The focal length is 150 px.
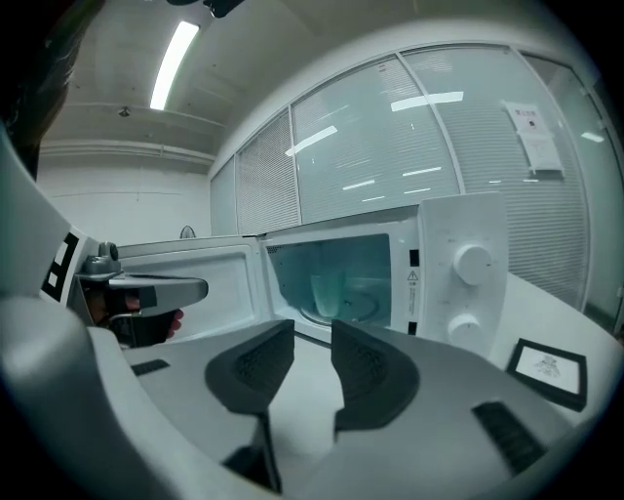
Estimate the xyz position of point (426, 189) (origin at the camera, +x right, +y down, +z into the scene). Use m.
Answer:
(0.614, -0.312, 0.642)

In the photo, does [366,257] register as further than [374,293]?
Yes

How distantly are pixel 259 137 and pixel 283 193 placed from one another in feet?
2.925

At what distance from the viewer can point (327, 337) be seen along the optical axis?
26.7 centimetres

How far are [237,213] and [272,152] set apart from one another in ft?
2.950

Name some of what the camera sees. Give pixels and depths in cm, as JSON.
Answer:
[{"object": "pale translucent cup", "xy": [324, 291], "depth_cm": 29.8}]

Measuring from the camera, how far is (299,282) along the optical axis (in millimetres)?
456

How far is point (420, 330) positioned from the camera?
6.15 inches

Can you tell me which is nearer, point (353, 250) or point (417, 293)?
point (417, 293)

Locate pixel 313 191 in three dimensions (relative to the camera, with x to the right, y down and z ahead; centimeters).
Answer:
(1.2, -42.2, 106.3)

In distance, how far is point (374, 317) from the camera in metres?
0.284

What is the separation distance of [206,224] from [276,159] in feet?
6.647

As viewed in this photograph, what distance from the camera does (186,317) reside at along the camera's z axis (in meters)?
0.227

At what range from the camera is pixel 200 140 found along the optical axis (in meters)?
2.100

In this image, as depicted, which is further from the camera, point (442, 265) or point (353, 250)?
point (353, 250)

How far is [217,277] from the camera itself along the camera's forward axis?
0.933ft

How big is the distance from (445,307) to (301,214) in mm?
1104

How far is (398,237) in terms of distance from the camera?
17.9 cm
